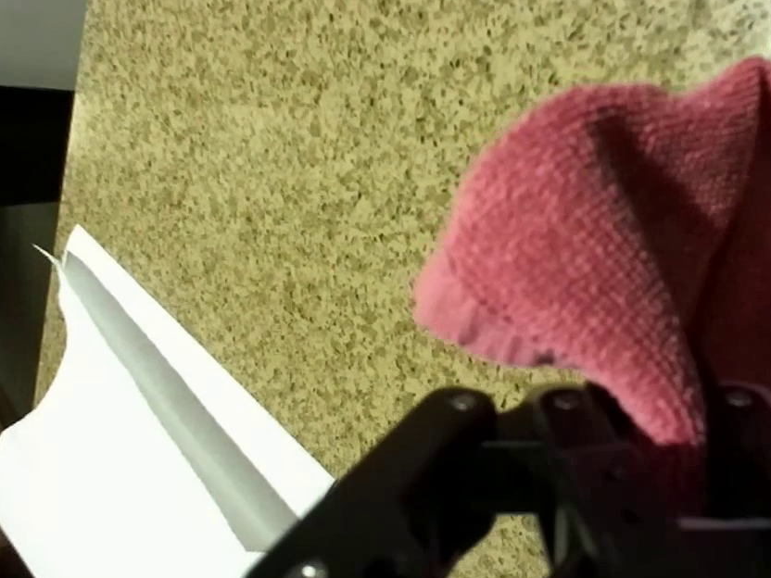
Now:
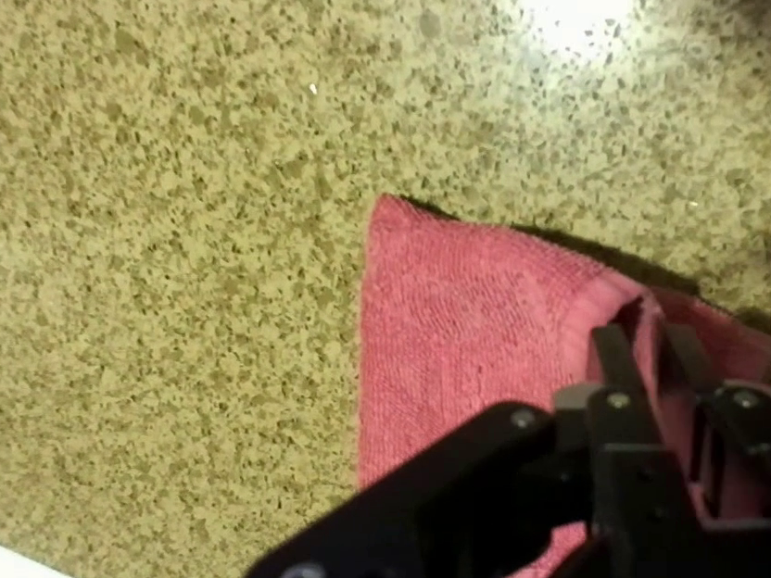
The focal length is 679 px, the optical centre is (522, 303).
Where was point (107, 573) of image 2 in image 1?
[300, 418]
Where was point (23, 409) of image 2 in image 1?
[271, 223]
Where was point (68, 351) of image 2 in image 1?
[330, 169]
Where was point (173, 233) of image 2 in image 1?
[484, 48]
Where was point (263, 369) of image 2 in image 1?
hidden
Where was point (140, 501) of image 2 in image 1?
[354, 353]
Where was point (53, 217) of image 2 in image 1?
[358, 12]
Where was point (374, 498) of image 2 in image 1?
on the gripper
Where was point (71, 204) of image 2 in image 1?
out of view
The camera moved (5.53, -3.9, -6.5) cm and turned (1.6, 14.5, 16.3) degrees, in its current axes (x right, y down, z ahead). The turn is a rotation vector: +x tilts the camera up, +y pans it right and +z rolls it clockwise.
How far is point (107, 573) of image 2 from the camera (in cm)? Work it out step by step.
In image 1: (300, 418)
Lens distortion: small
Without the rotation = (300, 418) rotated by (-1.6, -14.5, -16.3) degrees = (140, 544)
Shift in x = 140 - 107 = 33 px
Pixels from centre = 140 - 522 = -382 px
Depth = (focal length × move right - pixels from centre × move ahead) / shift = (679 × 5.53 - (-382) × (-6.5)) / 33 = (3754.87 - 2483) / 33 = 1271.87 / 33 = 38.5 cm
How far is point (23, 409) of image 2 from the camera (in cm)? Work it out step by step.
In image 1: (271, 223)
Lens distortion: small
Without the rotation = (271, 223) rotated by (-1.6, -14.5, -16.3) degrees = (41, 343)
Shift in y = 343 - 409 = -66 px
Pixels from centre = 343 - 303 = 40 px
Depth = (focal length × move down - pixels from centre × move ahead) / shift = (679 × (-3.9) - 40 × (-6.5)) / (-66) = (-2648.1 - (-260)) / (-66) = -2388.1 / (-66) = 36.2 cm
